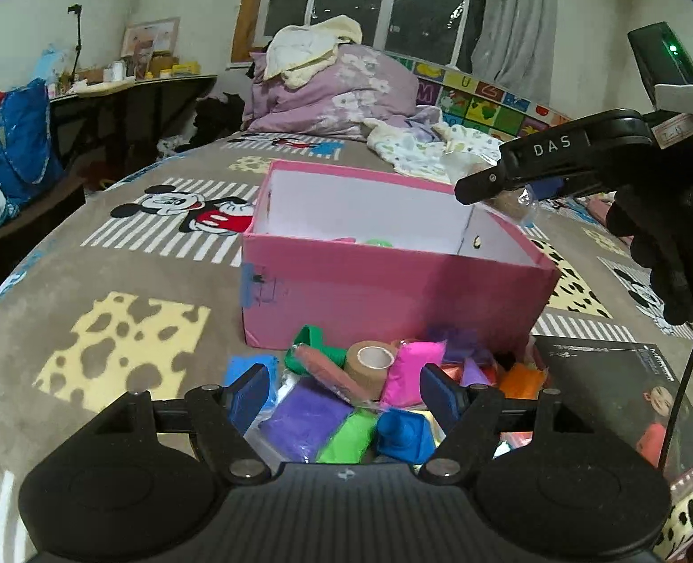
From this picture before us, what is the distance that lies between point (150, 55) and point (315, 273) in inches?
74.93

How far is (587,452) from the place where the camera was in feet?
0.17

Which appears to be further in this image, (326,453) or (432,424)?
(432,424)

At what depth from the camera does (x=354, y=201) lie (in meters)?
0.42

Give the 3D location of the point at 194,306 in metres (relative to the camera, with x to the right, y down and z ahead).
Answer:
(-0.145, 0.023, 0.296)

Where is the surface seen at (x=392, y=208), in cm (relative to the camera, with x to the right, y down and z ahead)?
(6.0, -9.5, 42.7)

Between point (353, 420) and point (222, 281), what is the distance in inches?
8.13

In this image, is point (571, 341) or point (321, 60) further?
point (321, 60)

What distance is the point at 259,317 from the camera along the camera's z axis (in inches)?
9.99

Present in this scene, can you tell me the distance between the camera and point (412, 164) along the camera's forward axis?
2.914 ft

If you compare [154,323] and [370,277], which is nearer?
[370,277]

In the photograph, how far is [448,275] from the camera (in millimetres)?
248

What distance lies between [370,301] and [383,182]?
0.685 ft

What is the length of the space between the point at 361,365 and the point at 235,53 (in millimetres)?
1840

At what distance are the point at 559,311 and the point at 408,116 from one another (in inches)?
42.63

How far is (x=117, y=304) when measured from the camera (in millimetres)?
274

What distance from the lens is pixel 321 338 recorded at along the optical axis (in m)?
0.25

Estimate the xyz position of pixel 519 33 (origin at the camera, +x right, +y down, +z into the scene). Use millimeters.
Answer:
(905, -1309, 1209)

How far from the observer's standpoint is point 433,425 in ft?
0.73

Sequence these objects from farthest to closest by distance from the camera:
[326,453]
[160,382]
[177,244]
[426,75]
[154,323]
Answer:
[426,75]
[177,244]
[154,323]
[160,382]
[326,453]

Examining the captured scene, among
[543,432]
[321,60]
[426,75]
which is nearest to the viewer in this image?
[543,432]

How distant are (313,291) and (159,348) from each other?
0.459 feet

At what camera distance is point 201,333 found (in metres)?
0.27
